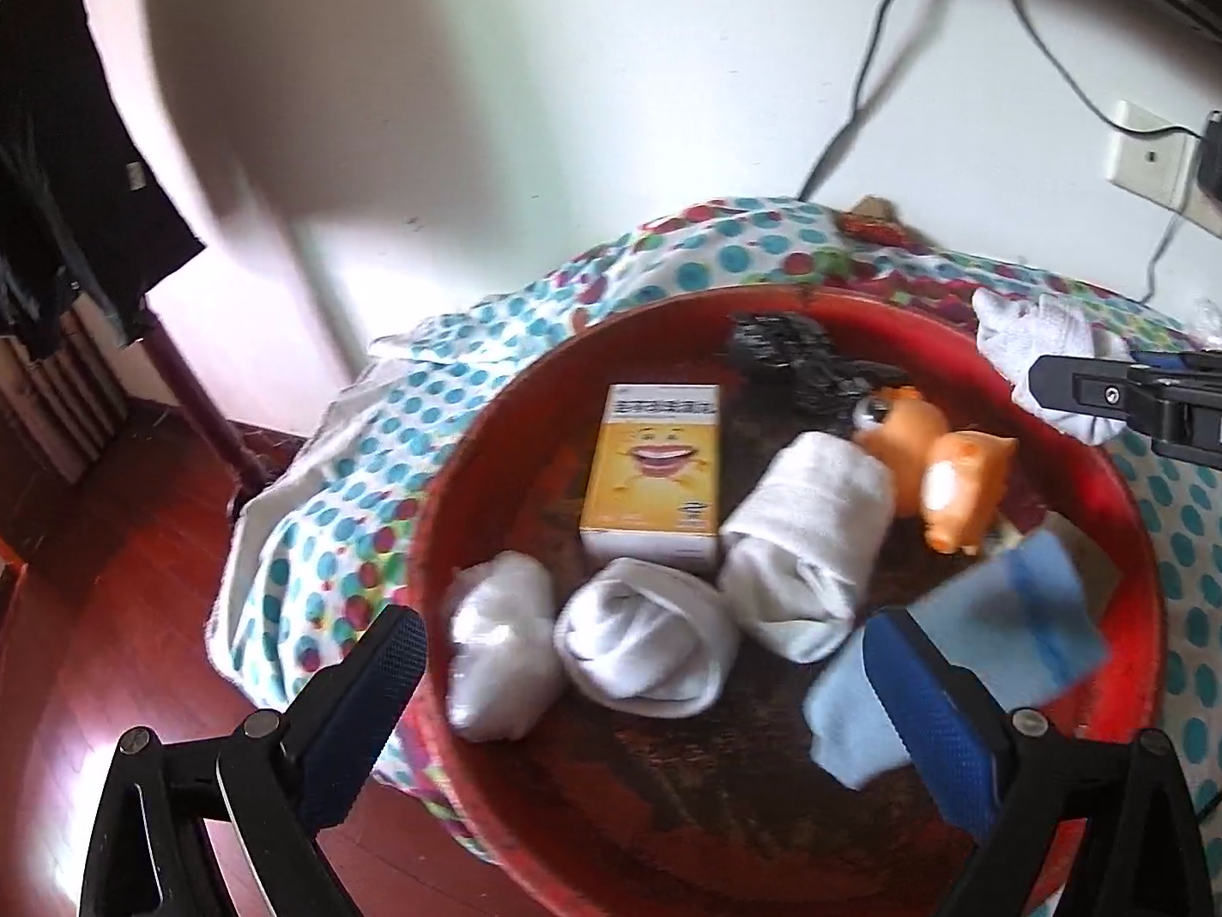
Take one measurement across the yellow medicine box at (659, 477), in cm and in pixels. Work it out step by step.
True size ≈ 5.2 cm
Opposite edges: (589, 477), (716, 478)
Size in the image = sqrt((716 - 589)^2 + (478 - 477)^2) = 127 px
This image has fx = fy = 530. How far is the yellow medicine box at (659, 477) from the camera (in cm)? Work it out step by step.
Depth = focal length * true size / size in the image = 530 * 5.2 / 127 = 21.7 cm
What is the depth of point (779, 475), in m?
0.19
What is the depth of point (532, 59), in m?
0.39
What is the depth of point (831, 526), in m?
0.17
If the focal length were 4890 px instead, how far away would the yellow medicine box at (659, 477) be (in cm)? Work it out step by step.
Depth = focal length * true size / size in the image = 4890 * 5.2 / 127 = 200.2 cm
